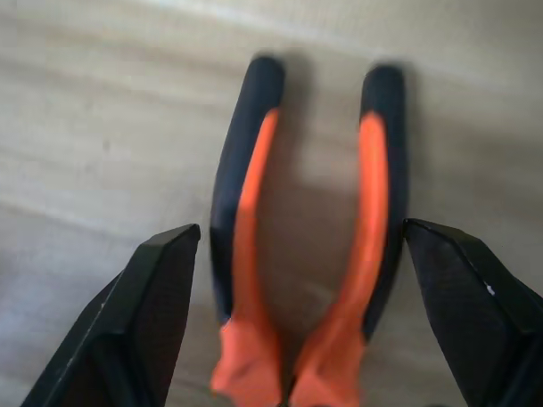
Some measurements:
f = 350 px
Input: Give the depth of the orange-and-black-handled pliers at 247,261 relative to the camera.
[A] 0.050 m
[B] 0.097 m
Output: B
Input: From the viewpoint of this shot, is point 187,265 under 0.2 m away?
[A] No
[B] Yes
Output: B
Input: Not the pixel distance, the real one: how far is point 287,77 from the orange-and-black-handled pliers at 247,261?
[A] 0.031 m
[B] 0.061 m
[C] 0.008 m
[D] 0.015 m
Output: B
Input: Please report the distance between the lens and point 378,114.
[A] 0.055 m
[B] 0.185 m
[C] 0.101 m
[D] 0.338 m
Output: C
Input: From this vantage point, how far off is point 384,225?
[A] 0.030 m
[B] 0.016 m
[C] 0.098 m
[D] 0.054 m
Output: C
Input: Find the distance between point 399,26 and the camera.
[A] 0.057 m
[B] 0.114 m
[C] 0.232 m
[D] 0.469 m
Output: B
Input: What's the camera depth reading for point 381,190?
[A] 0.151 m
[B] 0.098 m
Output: B
